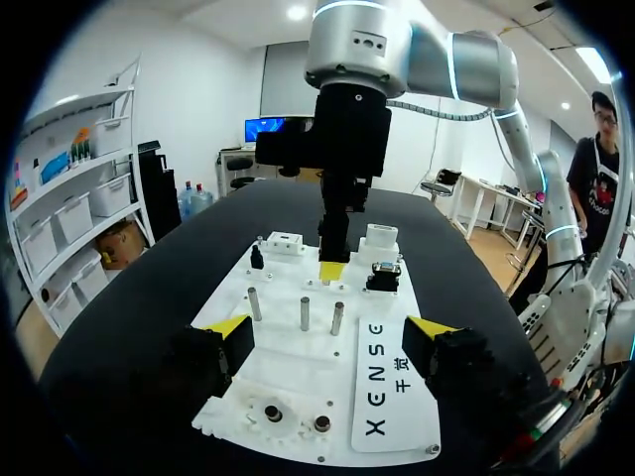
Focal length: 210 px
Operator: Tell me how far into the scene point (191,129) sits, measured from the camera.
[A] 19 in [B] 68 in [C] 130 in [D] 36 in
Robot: [B]
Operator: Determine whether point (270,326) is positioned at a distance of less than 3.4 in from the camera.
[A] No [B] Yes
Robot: [A]
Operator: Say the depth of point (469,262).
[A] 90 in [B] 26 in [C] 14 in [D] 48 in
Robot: [C]
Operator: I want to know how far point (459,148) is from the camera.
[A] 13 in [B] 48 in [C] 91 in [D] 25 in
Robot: [C]
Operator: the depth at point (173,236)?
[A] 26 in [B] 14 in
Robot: [B]
